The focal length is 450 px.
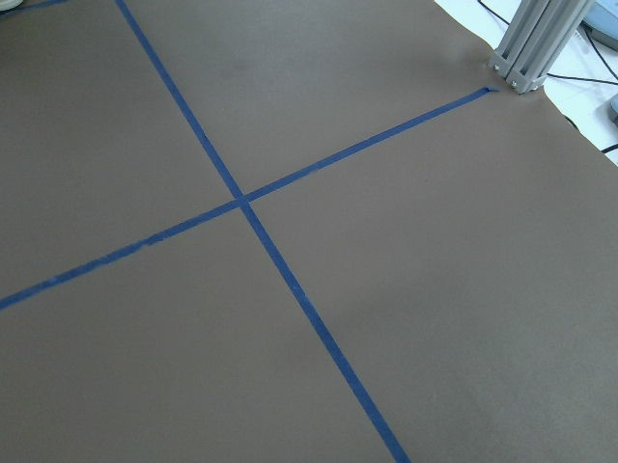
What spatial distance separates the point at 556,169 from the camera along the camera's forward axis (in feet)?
1.65

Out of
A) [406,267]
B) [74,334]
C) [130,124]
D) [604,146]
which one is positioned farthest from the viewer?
[604,146]

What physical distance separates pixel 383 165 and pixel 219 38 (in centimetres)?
27.9

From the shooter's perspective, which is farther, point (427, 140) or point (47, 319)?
point (427, 140)

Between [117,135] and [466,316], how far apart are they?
1.327 feet

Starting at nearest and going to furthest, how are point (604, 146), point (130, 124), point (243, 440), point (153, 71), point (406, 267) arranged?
point (243, 440) < point (406, 267) < point (130, 124) < point (153, 71) < point (604, 146)

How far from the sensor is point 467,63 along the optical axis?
0.58 m

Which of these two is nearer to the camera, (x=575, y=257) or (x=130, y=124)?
(x=575, y=257)

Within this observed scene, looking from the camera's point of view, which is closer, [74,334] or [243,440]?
[243,440]

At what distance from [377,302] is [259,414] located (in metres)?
0.14

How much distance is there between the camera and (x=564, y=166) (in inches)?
19.93

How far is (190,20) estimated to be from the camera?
0.59 metres

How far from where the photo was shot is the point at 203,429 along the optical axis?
347 millimetres

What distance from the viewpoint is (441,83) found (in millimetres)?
561

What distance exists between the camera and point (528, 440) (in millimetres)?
359

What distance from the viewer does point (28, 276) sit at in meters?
0.40

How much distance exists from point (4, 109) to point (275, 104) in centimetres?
30.0

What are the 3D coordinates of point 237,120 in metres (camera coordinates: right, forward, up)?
(-0.083, 0.508, 0.125)

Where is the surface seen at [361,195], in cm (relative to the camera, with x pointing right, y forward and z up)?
(5.4, 46.8, 3.6)

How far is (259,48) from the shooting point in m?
0.57

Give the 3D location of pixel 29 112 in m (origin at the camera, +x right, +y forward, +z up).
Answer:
(-0.311, 0.493, 0.130)

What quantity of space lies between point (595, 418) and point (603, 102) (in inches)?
21.72

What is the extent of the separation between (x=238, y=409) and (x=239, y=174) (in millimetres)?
233
